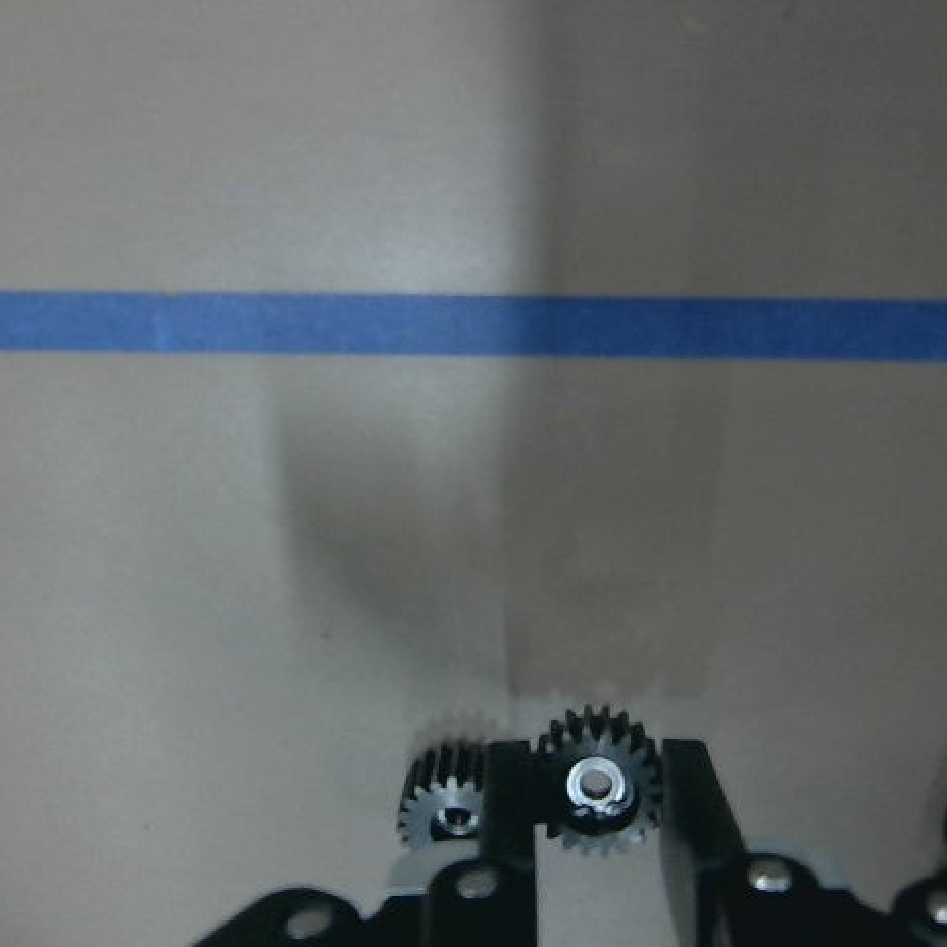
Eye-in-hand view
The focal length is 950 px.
finger-to-small black bearing gear near (x=592, y=778) gap (cm): 0.9
